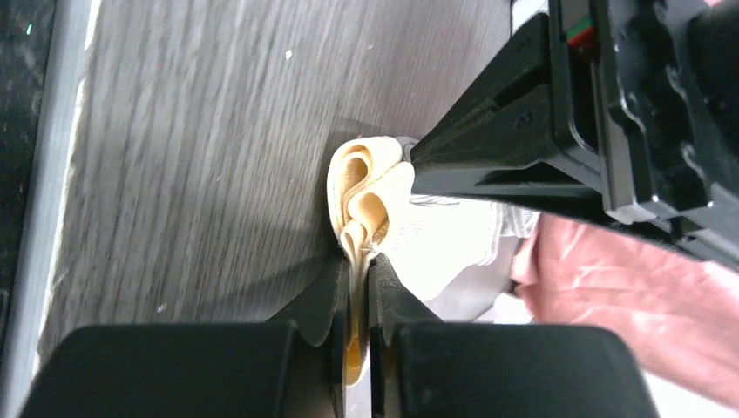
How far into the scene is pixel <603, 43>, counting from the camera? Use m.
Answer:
Maybe 0.090 m.
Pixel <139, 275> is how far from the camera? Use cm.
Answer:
Depth: 8.9 cm.
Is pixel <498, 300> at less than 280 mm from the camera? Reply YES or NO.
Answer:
NO.
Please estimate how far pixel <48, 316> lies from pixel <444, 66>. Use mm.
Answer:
Approximately 176 mm.
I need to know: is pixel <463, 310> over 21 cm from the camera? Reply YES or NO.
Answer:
YES.
